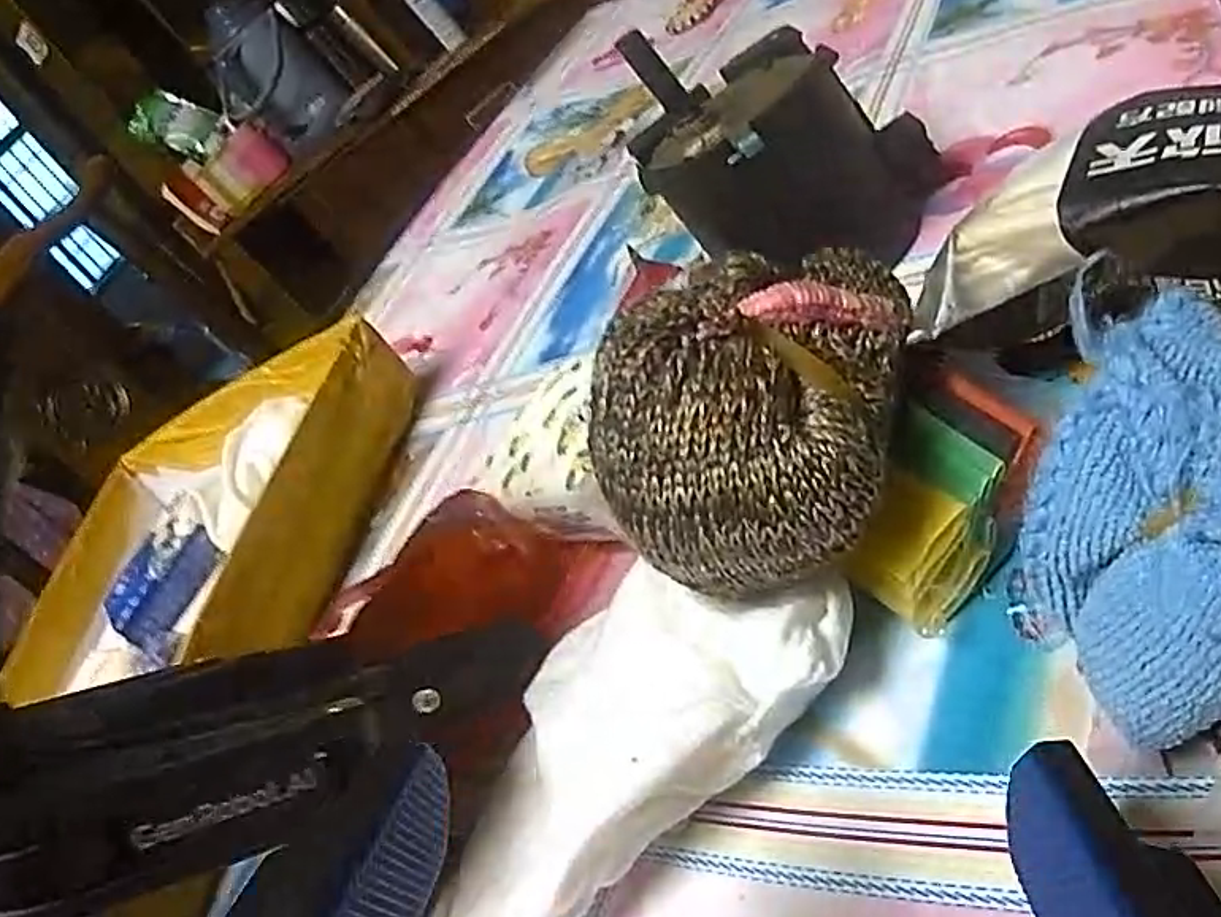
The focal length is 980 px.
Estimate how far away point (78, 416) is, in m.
0.89
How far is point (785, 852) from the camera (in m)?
0.16
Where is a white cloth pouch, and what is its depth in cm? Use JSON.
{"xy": [646, 748], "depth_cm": 16.1}
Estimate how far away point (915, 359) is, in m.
0.19
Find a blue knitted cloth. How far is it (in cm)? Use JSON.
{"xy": [1185, 525], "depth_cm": 11.3}
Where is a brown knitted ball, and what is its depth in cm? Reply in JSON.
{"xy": [741, 430], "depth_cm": 15.4}
